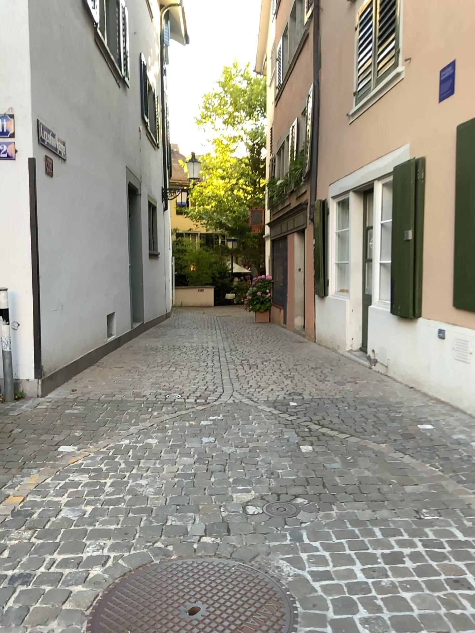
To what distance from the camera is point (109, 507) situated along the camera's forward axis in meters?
2.65

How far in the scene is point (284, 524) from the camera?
8.12ft

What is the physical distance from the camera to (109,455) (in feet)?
11.1

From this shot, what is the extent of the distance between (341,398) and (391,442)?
1259mm

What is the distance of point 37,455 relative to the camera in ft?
11.1

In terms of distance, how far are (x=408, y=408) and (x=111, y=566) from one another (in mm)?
3045

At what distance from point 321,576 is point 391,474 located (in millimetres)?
1152

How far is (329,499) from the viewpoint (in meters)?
2.74

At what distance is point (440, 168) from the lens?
465cm

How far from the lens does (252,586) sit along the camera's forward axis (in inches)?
78.5

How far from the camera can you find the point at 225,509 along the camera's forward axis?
2.63m

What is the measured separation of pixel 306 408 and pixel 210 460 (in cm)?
145

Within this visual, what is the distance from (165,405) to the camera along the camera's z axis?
465 cm

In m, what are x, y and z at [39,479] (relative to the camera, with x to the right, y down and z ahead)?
(-1.12, 0.97, 3.00)

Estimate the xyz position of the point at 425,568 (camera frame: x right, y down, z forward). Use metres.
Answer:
(0.75, 1.03, 2.09)

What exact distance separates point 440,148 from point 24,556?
4401mm

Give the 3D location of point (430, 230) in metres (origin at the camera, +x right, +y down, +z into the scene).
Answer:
(1.78, -0.73, 4.84)

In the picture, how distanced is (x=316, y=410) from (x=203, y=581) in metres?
2.56
